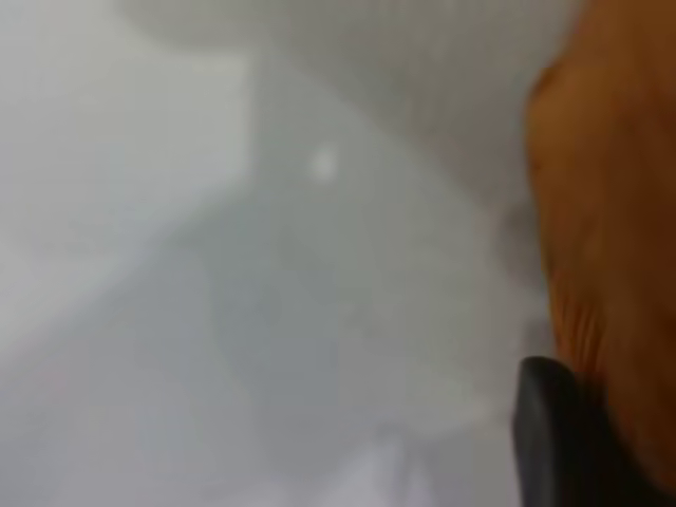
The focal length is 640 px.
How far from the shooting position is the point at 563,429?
9.9 cm

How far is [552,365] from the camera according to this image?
0.398 feet

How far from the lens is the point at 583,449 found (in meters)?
0.094

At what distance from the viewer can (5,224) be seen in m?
0.109
